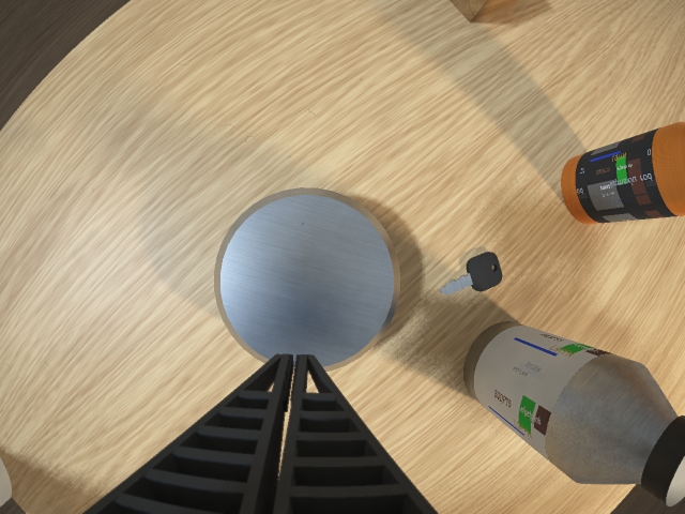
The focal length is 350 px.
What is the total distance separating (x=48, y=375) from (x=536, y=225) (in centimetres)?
33.7

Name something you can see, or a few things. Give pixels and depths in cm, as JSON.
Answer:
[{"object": "bottle", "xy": [580, 408], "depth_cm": 10.0}, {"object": "can", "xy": [307, 277], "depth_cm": 15.2}, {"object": "key", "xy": [476, 274], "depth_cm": 19.3}]

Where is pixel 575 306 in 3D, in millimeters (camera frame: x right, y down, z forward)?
(161, 34, 206)

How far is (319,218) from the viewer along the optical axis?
5.98 inches

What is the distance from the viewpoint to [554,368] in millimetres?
126

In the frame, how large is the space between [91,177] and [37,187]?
0.048 meters

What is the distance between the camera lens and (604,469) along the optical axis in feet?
0.280

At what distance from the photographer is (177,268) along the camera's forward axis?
17.9cm

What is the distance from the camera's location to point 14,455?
0.534 ft

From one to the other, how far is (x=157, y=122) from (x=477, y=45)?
0.210 m

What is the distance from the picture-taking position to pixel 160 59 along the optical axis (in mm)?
175

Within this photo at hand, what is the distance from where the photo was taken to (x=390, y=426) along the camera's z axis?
0.632 ft

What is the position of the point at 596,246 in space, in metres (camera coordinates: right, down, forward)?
(0.182, -0.007, 0.207)

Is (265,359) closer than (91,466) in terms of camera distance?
Yes

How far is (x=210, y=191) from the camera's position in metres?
0.180

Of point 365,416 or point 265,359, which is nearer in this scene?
point 265,359

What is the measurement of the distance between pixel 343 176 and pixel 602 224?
190mm
